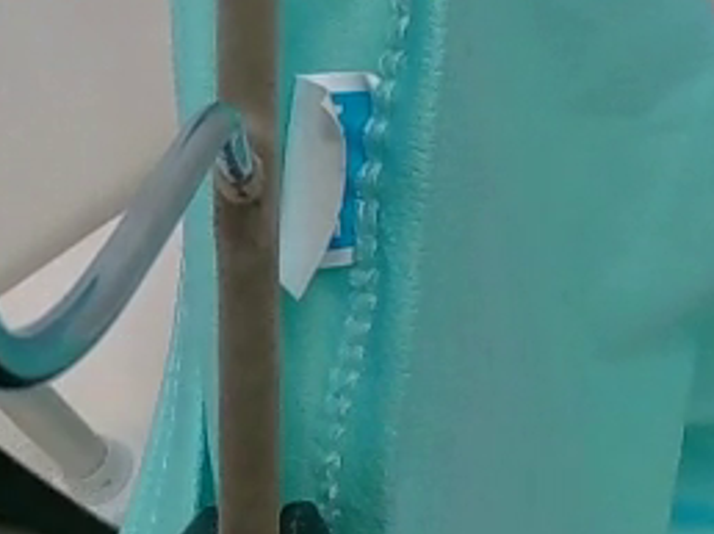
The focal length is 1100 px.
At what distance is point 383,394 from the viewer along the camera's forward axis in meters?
0.153

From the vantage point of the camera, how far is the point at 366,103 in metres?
0.155

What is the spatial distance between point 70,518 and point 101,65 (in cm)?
39.3

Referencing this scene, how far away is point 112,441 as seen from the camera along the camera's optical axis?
1.774 ft

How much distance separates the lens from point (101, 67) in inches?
25.50

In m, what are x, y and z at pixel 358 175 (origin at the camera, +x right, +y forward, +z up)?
(0.000, 0.154, 0.012)

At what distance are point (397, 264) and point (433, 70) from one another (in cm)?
2.8

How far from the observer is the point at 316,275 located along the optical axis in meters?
0.151

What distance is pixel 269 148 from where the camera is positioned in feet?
0.390

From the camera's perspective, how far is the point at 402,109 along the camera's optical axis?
15.7 centimetres

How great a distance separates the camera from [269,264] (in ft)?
0.389

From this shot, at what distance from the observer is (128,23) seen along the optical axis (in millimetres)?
642

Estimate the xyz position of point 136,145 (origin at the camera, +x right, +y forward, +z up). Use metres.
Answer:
(-0.138, 0.691, 0.075)

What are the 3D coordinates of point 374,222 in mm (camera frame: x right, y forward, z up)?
(2, 155, 6)
